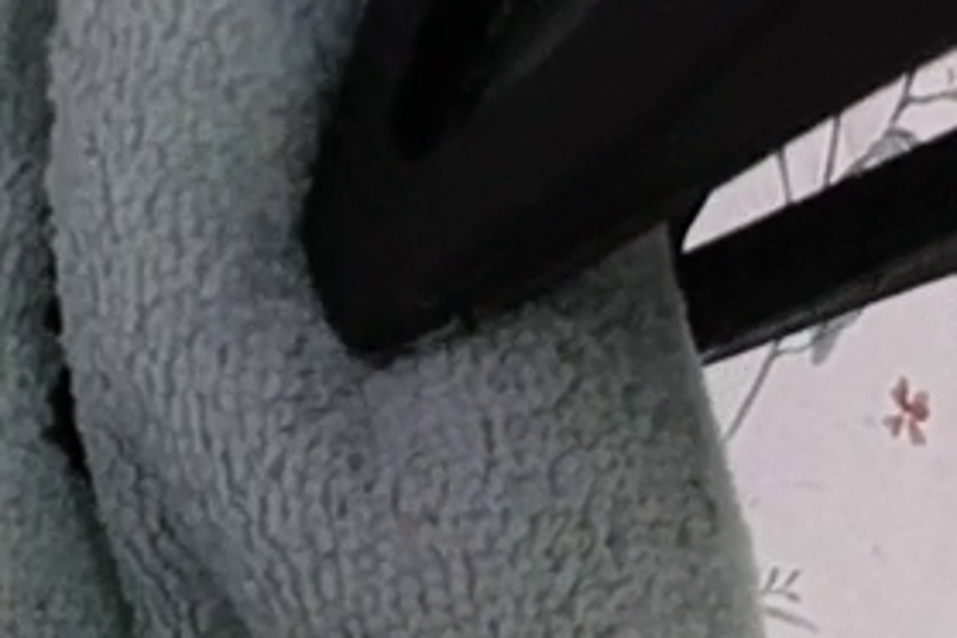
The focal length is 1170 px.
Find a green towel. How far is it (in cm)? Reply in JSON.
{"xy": [481, 550], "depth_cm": 8.4}
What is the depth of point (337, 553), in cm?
8.4
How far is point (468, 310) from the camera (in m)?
0.084
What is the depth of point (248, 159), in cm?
9.2
